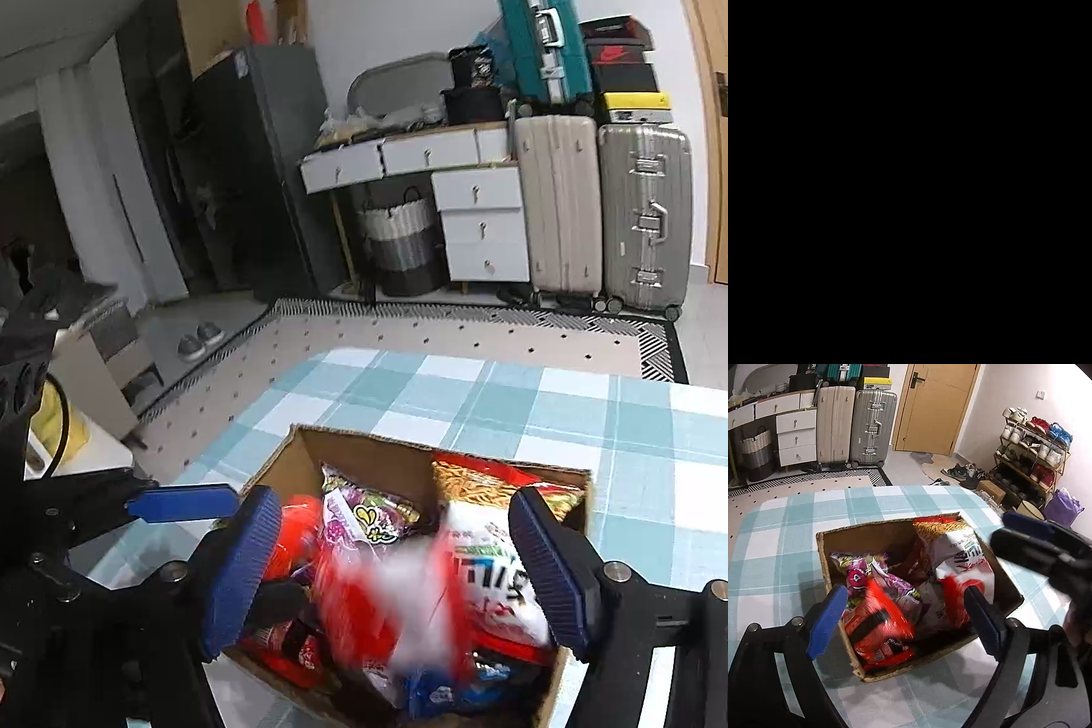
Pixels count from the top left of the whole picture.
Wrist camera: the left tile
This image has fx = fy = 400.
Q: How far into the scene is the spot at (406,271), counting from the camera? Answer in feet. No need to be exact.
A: 7ft from the camera.
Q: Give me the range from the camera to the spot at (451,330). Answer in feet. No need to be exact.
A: I'd estimate 6ft.
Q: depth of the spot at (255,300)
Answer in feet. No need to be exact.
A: Approximately 8ft.
